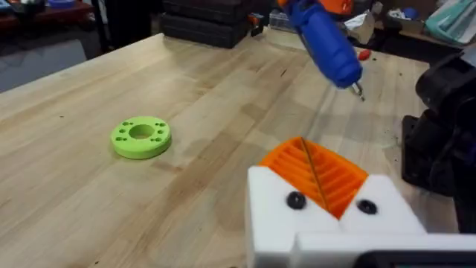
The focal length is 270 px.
How wide is the lime-green disc at pixel (141,136) from the gripper's point of view?
A) 8.9 cm
B) 5.5 cm
Answer: A
Tell me the distance between the camera and the lime-green disc at pixel (141,136).
A) 170.5 cm
B) 22.4 cm
C) 44.1 cm
D) 86.7 cm
Answer: C
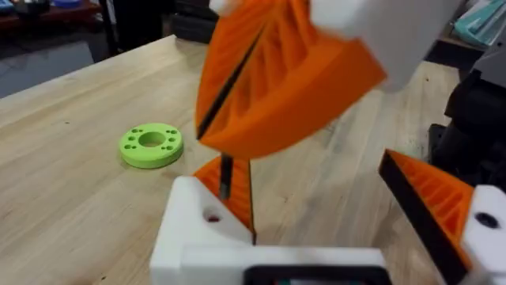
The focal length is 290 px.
Tell me the distance between the camera and the lime-green disc at pixel (152,142).
A) 9.3 cm
B) 44.3 cm
C) 20.3 cm
D) 4.3 cm
Answer: B
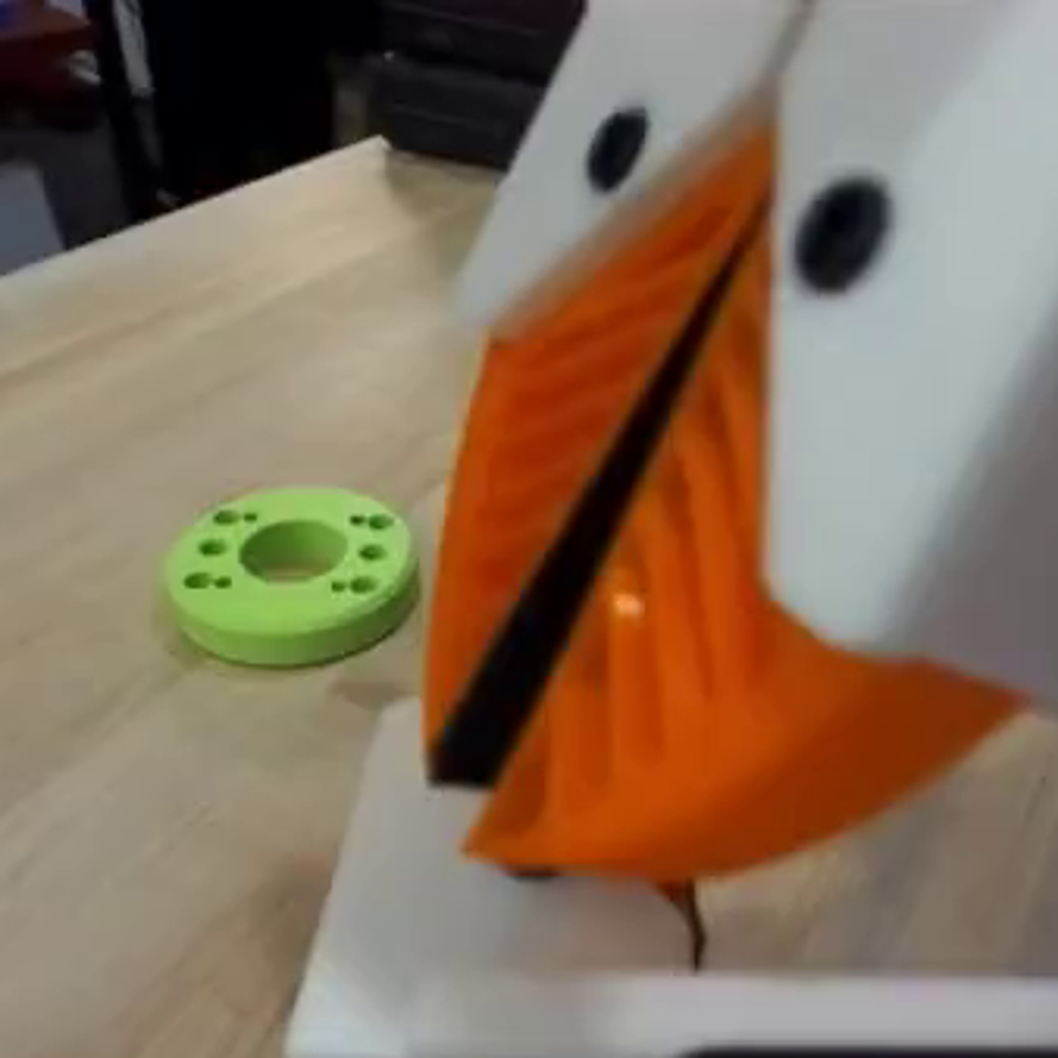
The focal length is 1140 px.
Tell me the distance between the camera and the lime-green disc at pixel (295,561).
A) 20.2 cm
B) 44.3 cm
Answer: B
